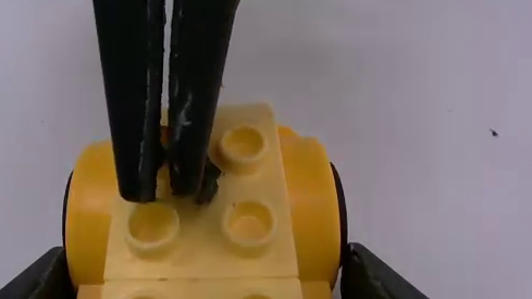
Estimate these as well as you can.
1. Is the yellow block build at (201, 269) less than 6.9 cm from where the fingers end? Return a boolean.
true
